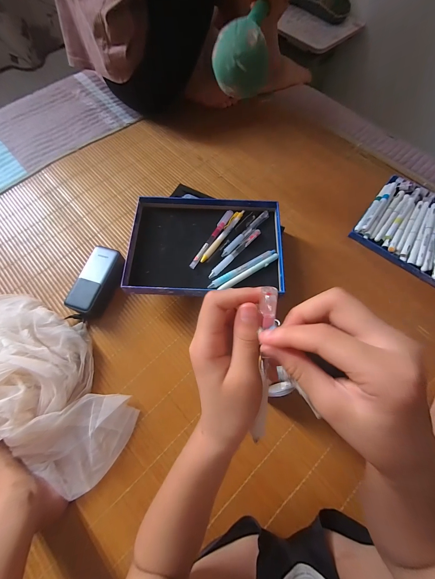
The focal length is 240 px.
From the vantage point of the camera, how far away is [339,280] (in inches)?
18.83

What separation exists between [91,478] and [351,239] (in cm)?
64.1

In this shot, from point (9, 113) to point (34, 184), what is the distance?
0.912ft

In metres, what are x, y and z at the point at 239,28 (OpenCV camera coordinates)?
(0.029, -0.350, 0.322)

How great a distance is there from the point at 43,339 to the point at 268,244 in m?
0.42

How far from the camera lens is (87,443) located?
1.196 ft

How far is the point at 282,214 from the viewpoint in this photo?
54.9cm

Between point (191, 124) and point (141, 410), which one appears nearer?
point (141, 410)

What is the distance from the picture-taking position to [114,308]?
466 millimetres

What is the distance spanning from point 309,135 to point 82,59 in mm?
582

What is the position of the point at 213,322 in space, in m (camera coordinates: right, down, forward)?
(-0.002, 0.020, 0.149)

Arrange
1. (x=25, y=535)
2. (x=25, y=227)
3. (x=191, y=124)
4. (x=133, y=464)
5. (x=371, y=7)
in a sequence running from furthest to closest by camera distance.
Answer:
(x=371, y=7), (x=191, y=124), (x=25, y=227), (x=133, y=464), (x=25, y=535)

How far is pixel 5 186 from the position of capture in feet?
1.91

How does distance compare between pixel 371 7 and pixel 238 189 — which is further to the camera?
pixel 371 7

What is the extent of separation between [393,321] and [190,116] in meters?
0.73

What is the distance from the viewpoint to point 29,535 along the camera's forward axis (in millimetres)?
274

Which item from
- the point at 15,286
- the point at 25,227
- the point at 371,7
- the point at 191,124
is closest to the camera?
the point at 15,286

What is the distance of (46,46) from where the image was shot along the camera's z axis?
1.06 metres

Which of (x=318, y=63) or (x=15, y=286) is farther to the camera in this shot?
(x=318, y=63)

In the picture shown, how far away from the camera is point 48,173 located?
585 millimetres

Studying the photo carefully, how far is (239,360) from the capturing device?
146mm

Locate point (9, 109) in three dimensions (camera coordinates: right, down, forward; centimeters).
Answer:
(-57.3, -49.8, 66.5)

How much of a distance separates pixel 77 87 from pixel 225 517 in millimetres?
1079
